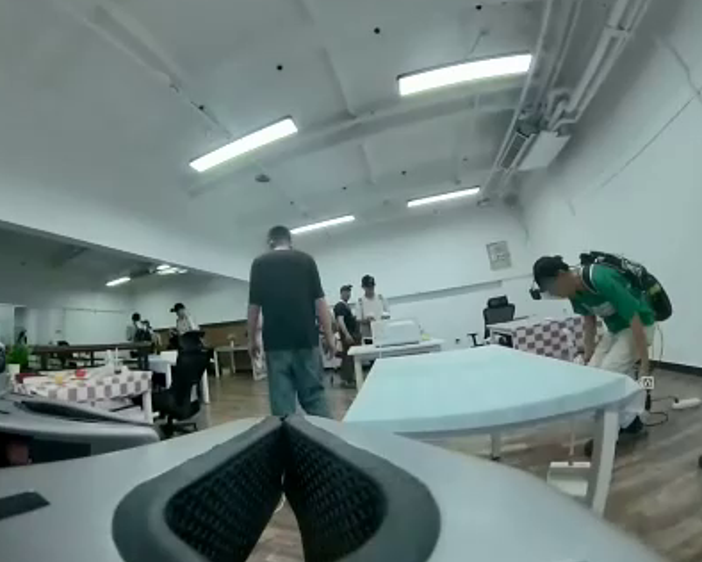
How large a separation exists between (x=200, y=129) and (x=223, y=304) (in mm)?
3945

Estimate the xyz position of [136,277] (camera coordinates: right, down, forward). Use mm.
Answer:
(-4633, -90, 4675)

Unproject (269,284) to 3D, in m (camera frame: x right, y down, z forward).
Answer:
(-0.516, 0.023, 1.669)

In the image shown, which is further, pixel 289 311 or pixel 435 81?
pixel 435 81

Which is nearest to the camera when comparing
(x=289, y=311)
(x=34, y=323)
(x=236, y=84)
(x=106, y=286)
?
(x=289, y=311)

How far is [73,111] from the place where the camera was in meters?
1.714

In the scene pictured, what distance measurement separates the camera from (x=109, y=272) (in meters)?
4.337

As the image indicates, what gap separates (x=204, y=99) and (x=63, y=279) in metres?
4.800

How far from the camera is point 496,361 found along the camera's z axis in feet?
4.074

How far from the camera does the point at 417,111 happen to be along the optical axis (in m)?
3.246

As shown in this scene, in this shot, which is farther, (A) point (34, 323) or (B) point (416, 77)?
(A) point (34, 323)

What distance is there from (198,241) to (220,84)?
254.5 centimetres

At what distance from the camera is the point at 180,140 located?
284.8 cm

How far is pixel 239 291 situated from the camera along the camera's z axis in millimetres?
5702

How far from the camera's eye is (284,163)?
3659 mm

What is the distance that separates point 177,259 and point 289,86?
2879mm

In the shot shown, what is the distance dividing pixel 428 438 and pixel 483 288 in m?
5.539

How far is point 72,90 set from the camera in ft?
4.887

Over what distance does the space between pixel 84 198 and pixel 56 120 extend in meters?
1.057

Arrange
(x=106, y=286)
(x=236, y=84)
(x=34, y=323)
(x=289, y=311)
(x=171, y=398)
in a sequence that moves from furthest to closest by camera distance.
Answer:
1. (x=106, y=286)
2. (x=34, y=323)
3. (x=236, y=84)
4. (x=171, y=398)
5. (x=289, y=311)

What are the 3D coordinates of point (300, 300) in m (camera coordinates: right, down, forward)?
(-0.319, 0.126, 1.688)

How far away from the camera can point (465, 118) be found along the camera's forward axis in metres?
3.495
